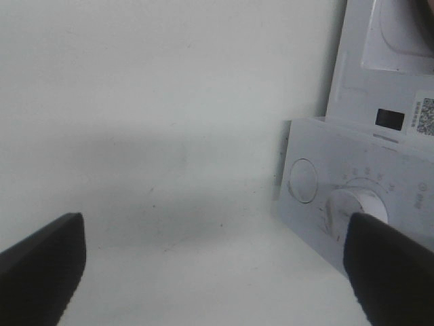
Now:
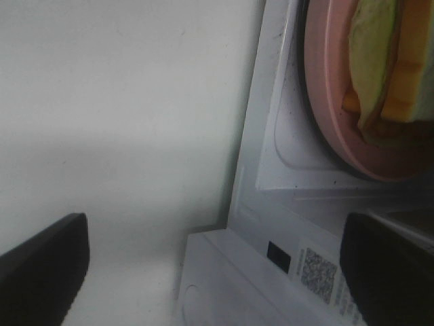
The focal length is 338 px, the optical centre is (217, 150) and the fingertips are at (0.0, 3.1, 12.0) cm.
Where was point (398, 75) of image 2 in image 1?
out of view
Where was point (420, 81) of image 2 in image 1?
out of view
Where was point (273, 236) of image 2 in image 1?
[382, 102]
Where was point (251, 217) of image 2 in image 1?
[355, 95]
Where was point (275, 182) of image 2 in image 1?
[380, 63]
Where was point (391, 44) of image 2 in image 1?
out of view
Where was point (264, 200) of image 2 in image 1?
[371, 73]
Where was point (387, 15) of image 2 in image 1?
out of view
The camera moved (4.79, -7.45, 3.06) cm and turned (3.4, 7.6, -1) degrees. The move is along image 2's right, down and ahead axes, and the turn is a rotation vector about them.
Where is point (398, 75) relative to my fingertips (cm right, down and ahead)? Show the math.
Match in image 1: out of view, so can't triangulate
Depth ≈ 24.0 cm
Right of the camera ≈ 12.7 cm
Down from the camera ≈ -5.2 cm
Offset = (right, down, depth) − fingertips = (12.7, -5.2, 24.0) − (0.0, 3.1, 12.0) = (12.7, -8.3, 12.0) cm
Would closing now pinch that exact spot? no
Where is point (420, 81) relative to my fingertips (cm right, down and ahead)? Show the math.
Match in image 1: out of view, so can't triangulate
Depth ≈ 22.7 cm
Right of the camera ≈ 13.5 cm
Down from the camera ≈ -4.5 cm
Offset = (right, down, depth) − fingertips = (13.5, -4.5, 22.7) − (0.0, 3.1, 12.0) = (13.5, -7.6, 10.7) cm
Would closing now pinch that exact spot? no
